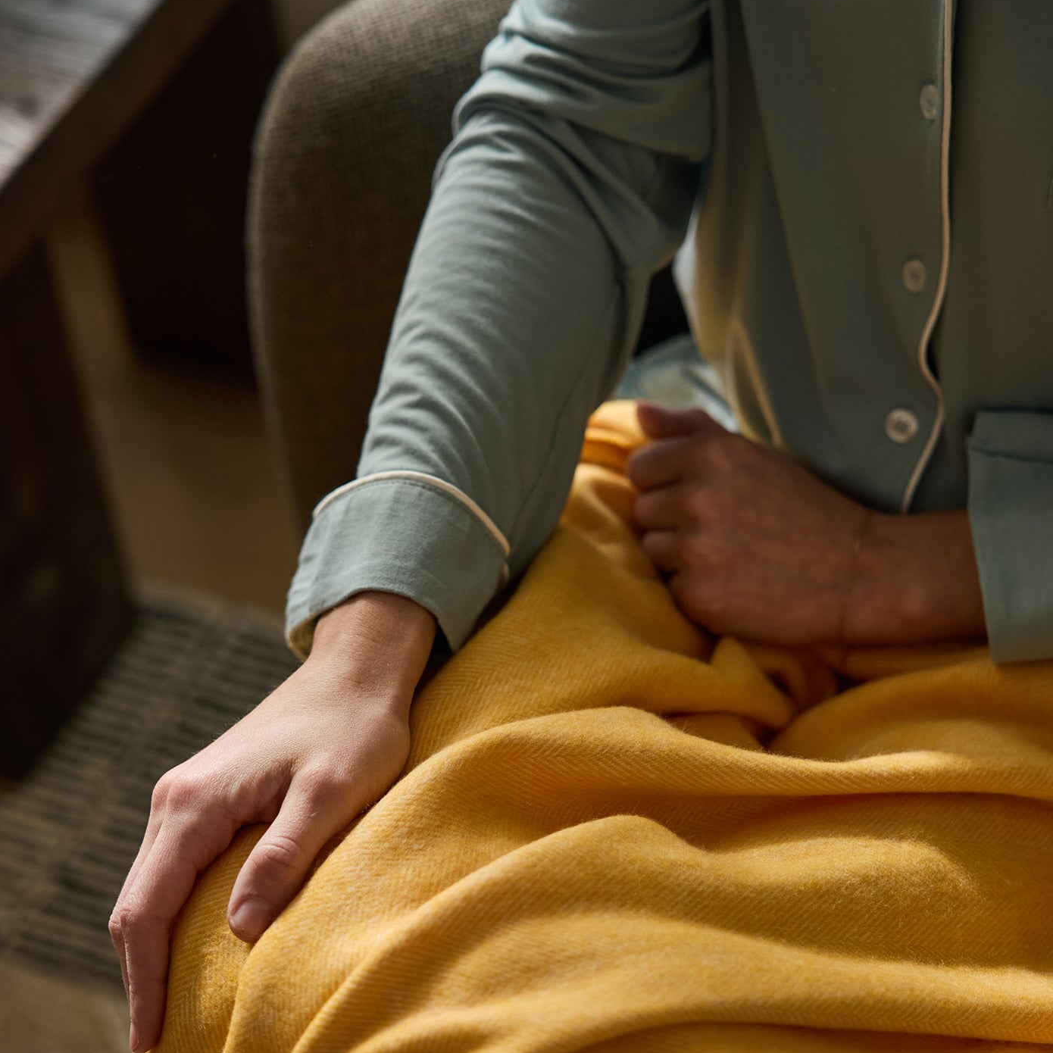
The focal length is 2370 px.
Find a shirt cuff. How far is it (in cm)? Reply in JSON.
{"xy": [395, 557], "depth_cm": 101.5}
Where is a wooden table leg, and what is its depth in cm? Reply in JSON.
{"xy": [190, 193], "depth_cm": 175.7}
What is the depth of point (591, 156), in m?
1.078
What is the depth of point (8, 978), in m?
1.555
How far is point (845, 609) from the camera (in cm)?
108.3
